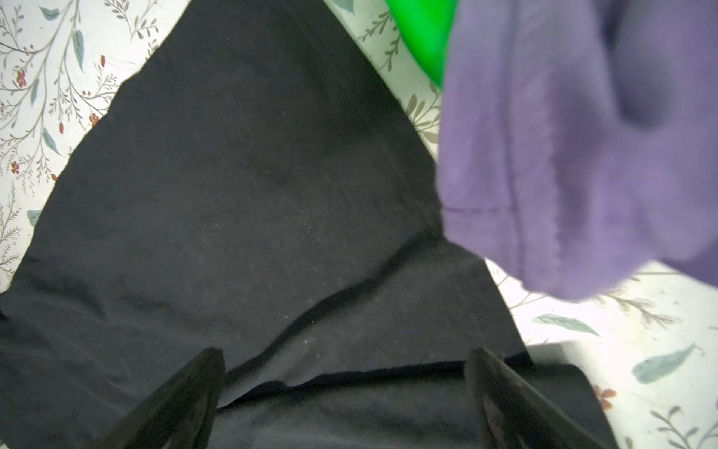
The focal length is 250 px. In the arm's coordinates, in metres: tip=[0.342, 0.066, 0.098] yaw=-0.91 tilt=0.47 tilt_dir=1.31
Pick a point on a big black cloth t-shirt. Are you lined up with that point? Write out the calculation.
Big black cloth t-shirt: pixel (240, 226)
Going straight down, the gripper lands at: (380, 283)
Gap right in the image: about -0.113 m
Gap up in the image: about 0.034 m
Image right, in the arm's axes = (cos(yaw), sin(yaw)) = (cos(-0.91), sin(-0.91)) = (0.614, -0.790)
Image up, in the arm's axes = (-sin(yaw), cos(yaw)) = (0.790, 0.614)
Move = gap right * image right + gap up * image up = -0.113 * (0.614, -0.790) + 0.034 * (0.790, 0.614) = (-0.043, 0.110) m
Goal = tip + move = (0.342, 0.066) + (-0.043, 0.110) = (0.299, 0.176) m
Length of the move = sqrt((-0.043)^2 + 0.110^2) = 0.118 m
Lined up (within 0.02 m)? 0.118 >= 0.02, so no
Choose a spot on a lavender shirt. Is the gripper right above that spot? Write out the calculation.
Lavender shirt: pixel (579, 136)
Going straight down, the gripper lands at: (380, 283)
Gap right in the image: about 0.049 m
Gap up in the image: about 0.067 m
Image right, in the arm's axes = (cos(yaw), sin(yaw)) = (cos(-0.91), sin(-0.91)) = (0.614, -0.790)
Image up, in the arm's axes = (-sin(yaw), cos(yaw)) = (0.790, 0.614)
Move = gap right * image right + gap up * image up = 0.049 * (0.614, -0.790) + 0.067 * (0.790, 0.614) = (0.083, 0.002) m
Goal = tip + move = (0.342, 0.066) + (0.083, 0.002) = (0.425, 0.068) m
Length of the move = sqrt(0.083^2 + 0.002^2) = 0.083 m
Lined up (within 0.02 m)? 0.083 >= 0.02, so no
